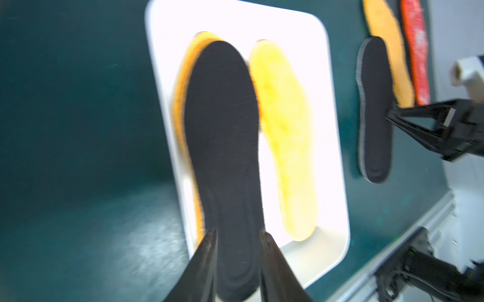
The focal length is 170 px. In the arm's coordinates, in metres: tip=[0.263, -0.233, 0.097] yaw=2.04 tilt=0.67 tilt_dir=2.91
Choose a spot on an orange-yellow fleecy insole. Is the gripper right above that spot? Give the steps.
Orange-yellow fleecy insole: at (180, 105)
Where the gripper would land: (206, 207)
Gap right in the image ≈ -0.023 m
Gap up in the image ≈ 0.088 m
Image right, in the arm's axes = (cos(yaw), sin(yaw)) = (cos(2.04), sin(2.04)) = (-0.452, 0.892)
Image up, in the arm's axes = (-sin(yaw), cos(yaw)) = (-0.892, -0.452)
Move = gap right * image right + gap up * image up = -0.023 * (-0.452, 0.892) + 0.088 * (-0.892, -0.452) = (-0.068, -0.060) m
New position = tip + move = (0.263, -0.233) + (-0.068, -0.060) = (0.195, -0.293) m
Length of the move = sqrt((-0.068)^2 + (-0.060)^2) = 0.091 m
Lined up (within 0.02 m)? 0.091 >= 0.02, so no
